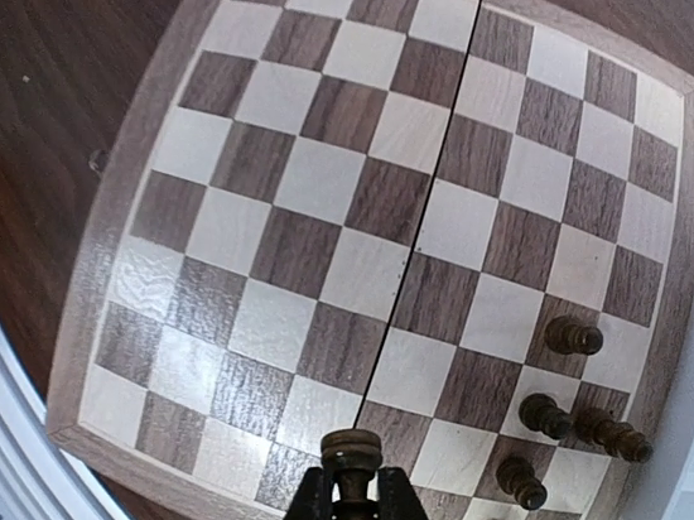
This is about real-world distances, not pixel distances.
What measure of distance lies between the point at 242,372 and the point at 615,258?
166mm

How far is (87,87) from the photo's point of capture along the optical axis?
0.669ft

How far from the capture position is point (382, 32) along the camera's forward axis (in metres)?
0.173

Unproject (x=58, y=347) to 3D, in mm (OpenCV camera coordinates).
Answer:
(-137, 42, 169)

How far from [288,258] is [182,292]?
0.047 meters

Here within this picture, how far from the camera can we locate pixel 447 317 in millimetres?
163

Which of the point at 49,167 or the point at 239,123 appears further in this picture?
the point at 49,167

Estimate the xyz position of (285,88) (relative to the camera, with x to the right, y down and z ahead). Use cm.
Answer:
(-2.6, -7.3, 17.3)

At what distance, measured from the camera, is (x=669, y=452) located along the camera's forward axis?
0.151 meters

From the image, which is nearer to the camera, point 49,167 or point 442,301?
point 442,301

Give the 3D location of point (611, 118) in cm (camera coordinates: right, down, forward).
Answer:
(12.4, -6.6, 16.7)

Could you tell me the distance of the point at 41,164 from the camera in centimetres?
20.2

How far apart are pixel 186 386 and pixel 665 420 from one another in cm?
22.7

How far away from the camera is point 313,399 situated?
0.535 feet

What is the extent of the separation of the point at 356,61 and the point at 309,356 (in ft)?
0.411

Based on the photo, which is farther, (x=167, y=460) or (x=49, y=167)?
(x=49, y=167)

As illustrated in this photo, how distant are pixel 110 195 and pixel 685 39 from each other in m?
0.351

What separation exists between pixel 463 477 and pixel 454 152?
13.5 centimetres

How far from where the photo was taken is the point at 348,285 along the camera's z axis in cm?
16.6

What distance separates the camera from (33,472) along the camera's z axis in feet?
0.615

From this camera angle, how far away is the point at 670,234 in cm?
16.3
